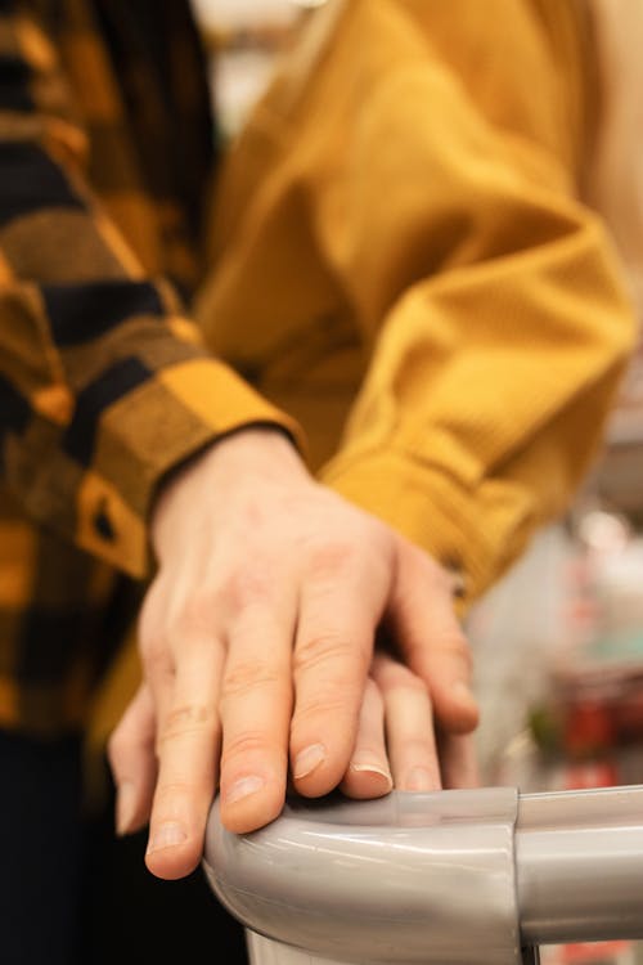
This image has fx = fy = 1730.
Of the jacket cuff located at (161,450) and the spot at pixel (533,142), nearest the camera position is the jacket cuff located at (161,450).
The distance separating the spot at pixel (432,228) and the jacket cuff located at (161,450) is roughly 20.0 cm.
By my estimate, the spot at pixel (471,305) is 72.7 cm from the camera.
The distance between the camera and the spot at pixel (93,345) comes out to 67.7 cm.
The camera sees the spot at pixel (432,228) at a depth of 75.6 cm.
